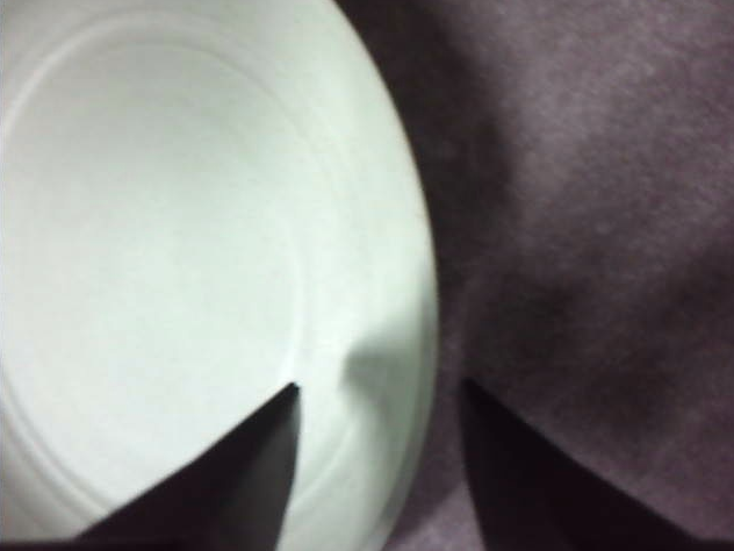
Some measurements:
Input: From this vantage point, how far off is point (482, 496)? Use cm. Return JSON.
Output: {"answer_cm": 10.2}
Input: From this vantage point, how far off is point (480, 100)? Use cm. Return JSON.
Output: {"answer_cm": 11.7}
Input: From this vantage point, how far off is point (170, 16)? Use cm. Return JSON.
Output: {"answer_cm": 14.0}
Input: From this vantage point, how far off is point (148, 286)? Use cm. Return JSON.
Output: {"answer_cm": 15.8}
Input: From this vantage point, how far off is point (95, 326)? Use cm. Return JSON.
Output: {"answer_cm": 16.8}
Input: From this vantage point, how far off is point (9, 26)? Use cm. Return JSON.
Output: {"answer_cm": 16.6}
